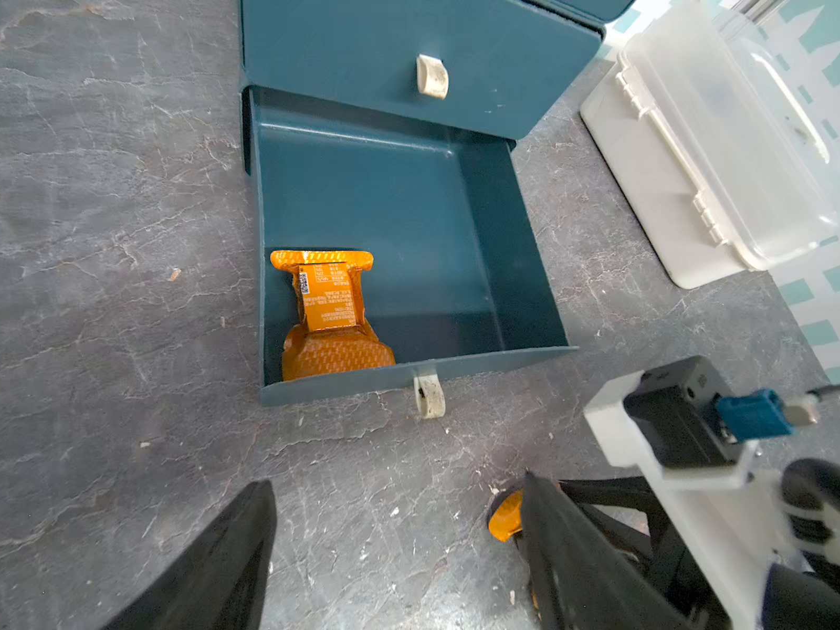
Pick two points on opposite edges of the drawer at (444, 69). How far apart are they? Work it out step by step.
Physical span ≈ 18.5 cm
Opposite edges: (244, 69), (580, 69)
Span in the image = 580 − 244 = 336 px
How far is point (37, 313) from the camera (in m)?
0.182
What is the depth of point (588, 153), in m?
0.430
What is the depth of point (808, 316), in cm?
50.8
